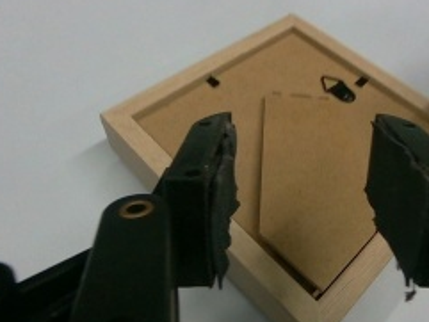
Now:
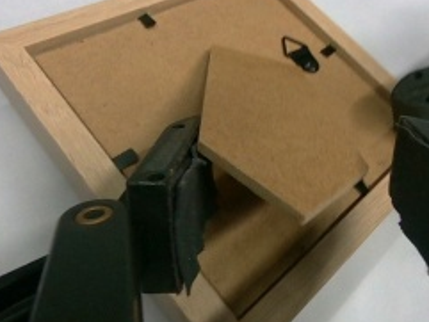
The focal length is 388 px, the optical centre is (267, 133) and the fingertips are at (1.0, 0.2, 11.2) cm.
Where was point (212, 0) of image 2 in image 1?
[261, 57]
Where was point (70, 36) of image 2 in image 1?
[160, 102]
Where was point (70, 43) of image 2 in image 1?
[160, 108]
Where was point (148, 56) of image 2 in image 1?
[218, 108]
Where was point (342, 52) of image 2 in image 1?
[373, 81]
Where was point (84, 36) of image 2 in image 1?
[170, 101]
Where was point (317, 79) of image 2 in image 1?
[354, 106]
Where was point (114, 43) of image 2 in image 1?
[192, 103]
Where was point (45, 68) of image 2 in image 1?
[146, 129]
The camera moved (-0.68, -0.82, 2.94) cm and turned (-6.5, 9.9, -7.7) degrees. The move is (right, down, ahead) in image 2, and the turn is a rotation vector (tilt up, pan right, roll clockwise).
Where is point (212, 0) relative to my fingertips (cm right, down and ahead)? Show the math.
Match in image 1: (261, 57)
Lens distortion: small
With the camera's turn undone = (261, 57) rotated by (6.5, -9.9, 7.7) degrees = (206, 4)
Parallax in x = 206 - 212 = -6 px, too small to triangulate
Depth ≈ 16.1 cm
Right of the camera = (x - centre x) * depth / focal length = (212 - 267) * 16.1 / 388 = -2.3 cm
Down from the camera = (y - centre y) * depth / focal length = (0 - 133) * 16.1 / 388 = -5.5 cm
Offset = (right, down, depth) - fingertips = (-2.3, -5.5, 16.1) - (1.0, 0.2, 11.2) = (-3.3, -5.7, 4.9) cm
Would closing now pinch that exact spot? no
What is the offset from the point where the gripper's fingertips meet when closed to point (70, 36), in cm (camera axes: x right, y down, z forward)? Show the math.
Match in image 1: (160, 102)
Lens distortion: small, but there's too little parallax to triangulate reliably
Depth ≈ 12.8 cm
Right of the camera = (x - centre x) * depth / focal length = (70 - 267) * 12.8 / 388 = -6.5 cm
Down from the camera = (y - centre y) * depth / focal length = (36 - 133) * 12.8 / 388 = -3.2 cm
Offset = (right, down, depth) - fingertips = (-6.5, -3.2, 12.8) - (1.0, 0.2, 11.2) = (-7.5, -3.4, 1.6) cm
Would closing now pinch that exact spot? no
